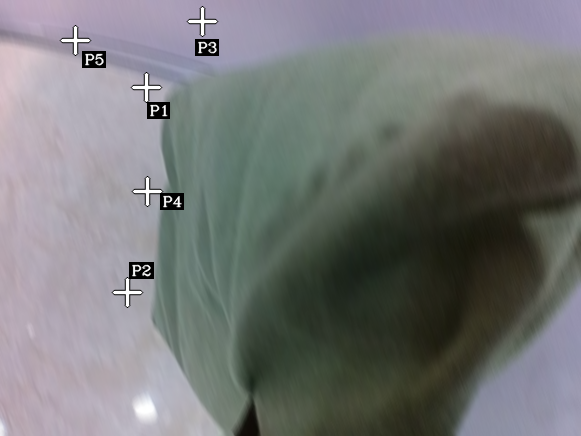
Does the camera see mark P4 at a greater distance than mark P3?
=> Yes.
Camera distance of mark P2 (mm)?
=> About 281 millimetres.
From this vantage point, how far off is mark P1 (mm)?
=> About 323 millimetres.
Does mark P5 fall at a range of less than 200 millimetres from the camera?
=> No.
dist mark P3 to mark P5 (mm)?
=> About 273 millimetres.
